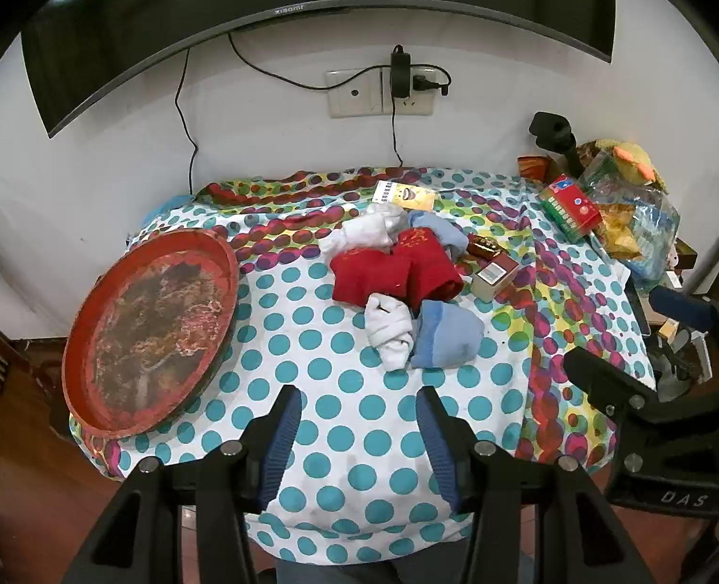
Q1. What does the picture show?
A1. A table with a polka-dot cloth holds a worn red tray, a pile of red, white and blue fabric items, and some small boxes and packets, with a TV on the wall behind and black gripper parts in front.

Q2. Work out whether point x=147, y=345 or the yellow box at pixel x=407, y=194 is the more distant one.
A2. yellow box at pixel x=407, y=194

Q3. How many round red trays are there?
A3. There is one round red tray.

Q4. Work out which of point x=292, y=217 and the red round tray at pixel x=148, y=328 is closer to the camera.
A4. red round tray at pixel x=148, y=328

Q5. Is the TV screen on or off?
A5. The screen looks dark, so it appears to be off.

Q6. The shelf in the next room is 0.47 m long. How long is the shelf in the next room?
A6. 0.47 m

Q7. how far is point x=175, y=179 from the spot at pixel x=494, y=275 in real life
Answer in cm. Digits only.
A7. 58.8

